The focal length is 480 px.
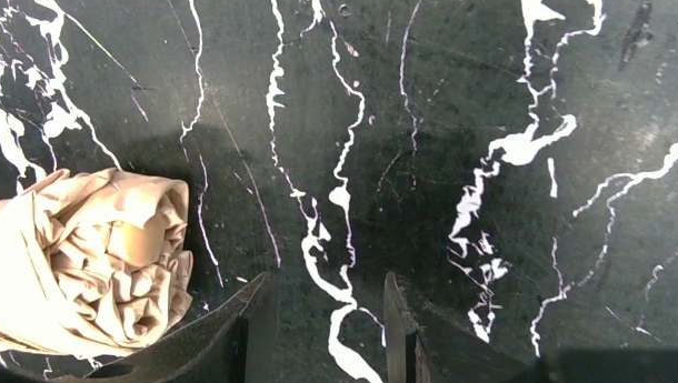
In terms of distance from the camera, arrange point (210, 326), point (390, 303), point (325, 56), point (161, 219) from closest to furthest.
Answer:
point (210, 326) → point (390, 303) → point (325, 56) → point (161, 219)

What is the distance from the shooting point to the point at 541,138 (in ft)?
0.419

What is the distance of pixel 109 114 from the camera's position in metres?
0.175

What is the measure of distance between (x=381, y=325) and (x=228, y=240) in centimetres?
6.5

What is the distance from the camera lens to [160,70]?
0.161 m

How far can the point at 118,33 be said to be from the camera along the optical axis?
0.161m

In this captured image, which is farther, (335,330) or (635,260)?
(335,330)

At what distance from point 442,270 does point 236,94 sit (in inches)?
3.39

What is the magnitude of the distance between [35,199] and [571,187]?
15.3cm

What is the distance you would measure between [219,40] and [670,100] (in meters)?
0.123

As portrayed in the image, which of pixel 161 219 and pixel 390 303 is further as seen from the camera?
pixel 161 219

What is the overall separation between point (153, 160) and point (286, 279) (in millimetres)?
64

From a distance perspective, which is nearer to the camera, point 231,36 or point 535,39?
point 535,39

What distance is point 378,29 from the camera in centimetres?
13.2

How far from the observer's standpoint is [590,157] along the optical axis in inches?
4.93

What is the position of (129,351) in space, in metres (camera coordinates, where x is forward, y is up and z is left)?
(0.158, -0.053, 0.070)

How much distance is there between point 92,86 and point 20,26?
0.104ft

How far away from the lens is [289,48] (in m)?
0.143

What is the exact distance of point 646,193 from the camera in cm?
12.4

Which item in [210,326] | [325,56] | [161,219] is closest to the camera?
[210,326]

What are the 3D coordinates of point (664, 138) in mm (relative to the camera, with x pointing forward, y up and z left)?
(117, 13, -81)

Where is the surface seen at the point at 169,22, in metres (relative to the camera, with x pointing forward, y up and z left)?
(0.153, 0.051, 0.052)

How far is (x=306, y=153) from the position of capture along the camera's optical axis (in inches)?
6.06
